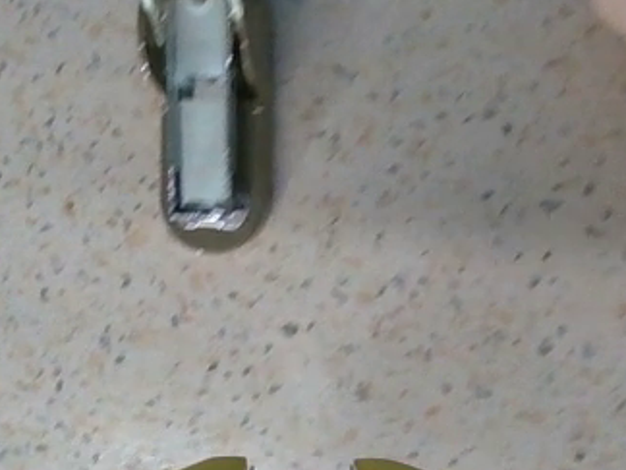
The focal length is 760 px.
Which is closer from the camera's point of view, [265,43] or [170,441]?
[265,43]

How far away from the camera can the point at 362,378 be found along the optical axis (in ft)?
0.634

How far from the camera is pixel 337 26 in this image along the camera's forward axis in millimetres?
190

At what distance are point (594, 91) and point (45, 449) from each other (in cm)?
17.1

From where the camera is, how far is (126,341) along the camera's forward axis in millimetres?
202

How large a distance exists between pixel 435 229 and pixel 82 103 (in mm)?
99

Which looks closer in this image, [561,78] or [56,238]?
[561,78]

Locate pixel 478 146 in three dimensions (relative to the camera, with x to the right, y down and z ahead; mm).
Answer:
(40, -22, 186)

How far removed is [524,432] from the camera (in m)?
0.188

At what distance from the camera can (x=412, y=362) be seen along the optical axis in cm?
19.1

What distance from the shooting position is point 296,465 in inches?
7.75

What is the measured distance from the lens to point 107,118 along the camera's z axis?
0.656 feet

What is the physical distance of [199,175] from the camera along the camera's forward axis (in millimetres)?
180

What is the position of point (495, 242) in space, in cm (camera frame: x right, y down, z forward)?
(4.4, 0.2, 18.6)

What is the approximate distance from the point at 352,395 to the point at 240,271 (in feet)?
0.140

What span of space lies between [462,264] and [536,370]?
31 mm

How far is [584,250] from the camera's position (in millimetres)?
183

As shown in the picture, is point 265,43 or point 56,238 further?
point 56,238

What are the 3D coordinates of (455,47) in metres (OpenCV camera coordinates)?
(0.035, -0.046, 0.185)

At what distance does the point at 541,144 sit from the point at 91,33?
0.120 metres

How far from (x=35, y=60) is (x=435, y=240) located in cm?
11.7
